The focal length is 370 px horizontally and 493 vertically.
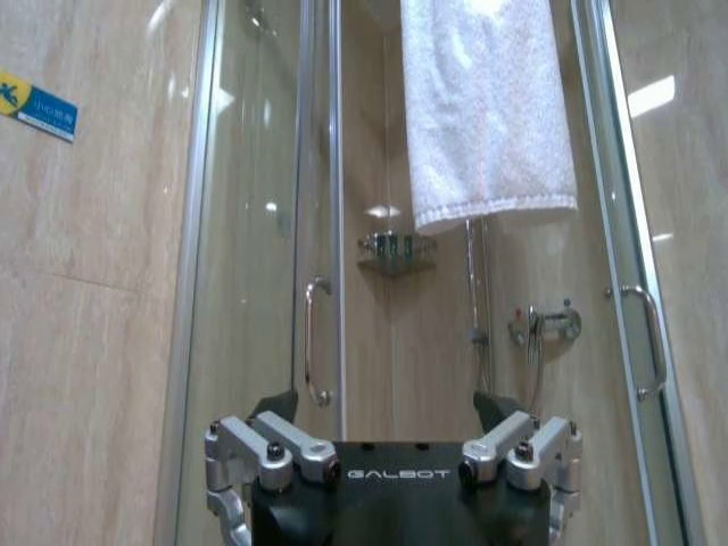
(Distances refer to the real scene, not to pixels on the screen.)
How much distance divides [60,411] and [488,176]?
772 mm

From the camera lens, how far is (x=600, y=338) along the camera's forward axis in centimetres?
102.7

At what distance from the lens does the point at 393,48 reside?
1674 mm

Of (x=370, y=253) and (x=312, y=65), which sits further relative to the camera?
(x=370, y=253)

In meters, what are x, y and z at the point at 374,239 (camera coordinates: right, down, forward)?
(0.012, -0.111, 1.411)

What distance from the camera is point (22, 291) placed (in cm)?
63.3

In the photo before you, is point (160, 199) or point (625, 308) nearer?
point (625, 308)

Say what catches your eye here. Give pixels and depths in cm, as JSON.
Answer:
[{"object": "clean white towel", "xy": [482, 102], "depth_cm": 48.7}]

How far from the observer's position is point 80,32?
0.758 metres

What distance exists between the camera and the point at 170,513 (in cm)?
72.0

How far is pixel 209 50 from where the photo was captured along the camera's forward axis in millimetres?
958

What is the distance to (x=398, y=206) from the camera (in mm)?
1517

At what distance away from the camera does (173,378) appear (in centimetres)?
78.4

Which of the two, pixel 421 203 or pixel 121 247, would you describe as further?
pixel 121 247

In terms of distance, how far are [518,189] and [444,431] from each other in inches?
36.06

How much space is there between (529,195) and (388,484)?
418mm

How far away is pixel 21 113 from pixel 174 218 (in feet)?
0.936

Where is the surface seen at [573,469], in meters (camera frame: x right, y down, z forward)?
(0.084, 0.060, 0.155)
